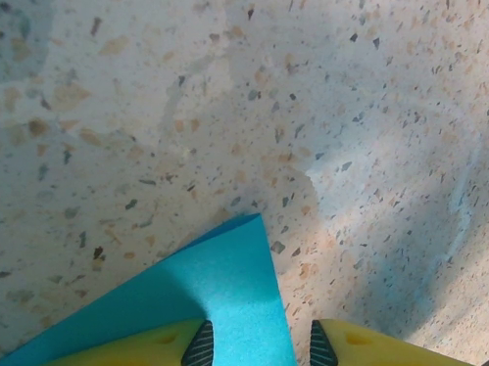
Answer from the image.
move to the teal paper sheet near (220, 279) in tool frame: left by 0.9 cm, then up by 1.6 cm, then forward by 0.2 cm
